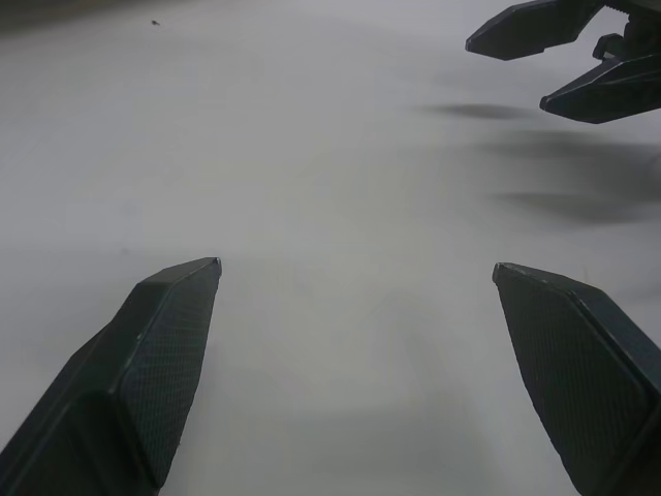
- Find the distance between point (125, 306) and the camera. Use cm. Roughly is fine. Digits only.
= 7
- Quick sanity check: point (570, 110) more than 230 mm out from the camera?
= no
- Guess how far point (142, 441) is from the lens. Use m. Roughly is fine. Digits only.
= 0.06
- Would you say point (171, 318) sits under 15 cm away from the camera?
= yes
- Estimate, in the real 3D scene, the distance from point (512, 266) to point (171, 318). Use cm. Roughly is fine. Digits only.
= 8
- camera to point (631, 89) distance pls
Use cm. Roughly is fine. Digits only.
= 16
